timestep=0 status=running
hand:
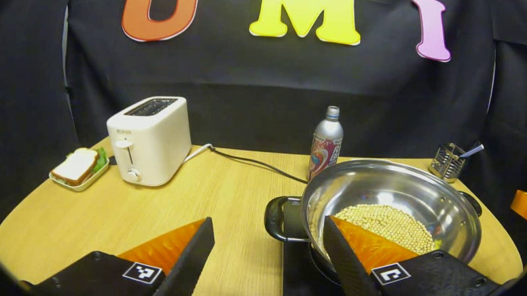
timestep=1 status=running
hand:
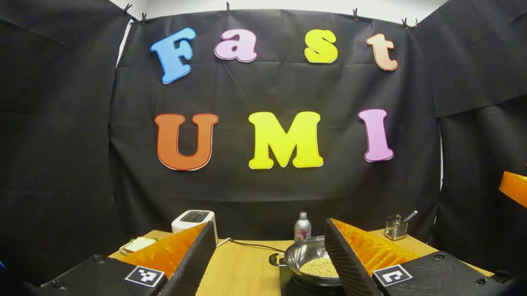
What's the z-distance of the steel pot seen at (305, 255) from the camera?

54.7cm

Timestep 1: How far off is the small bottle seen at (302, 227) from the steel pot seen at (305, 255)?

14.7cm

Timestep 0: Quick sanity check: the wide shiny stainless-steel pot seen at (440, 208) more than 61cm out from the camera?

no

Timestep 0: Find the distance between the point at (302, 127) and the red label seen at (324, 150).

25.0cm

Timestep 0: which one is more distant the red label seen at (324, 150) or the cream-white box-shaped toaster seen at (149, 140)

the red label

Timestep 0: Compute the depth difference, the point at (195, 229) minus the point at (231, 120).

-53.6cm

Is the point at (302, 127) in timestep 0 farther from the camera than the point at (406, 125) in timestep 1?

no

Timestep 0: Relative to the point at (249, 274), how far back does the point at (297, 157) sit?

30.2cm

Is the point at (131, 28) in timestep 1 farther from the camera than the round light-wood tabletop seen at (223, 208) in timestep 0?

yes

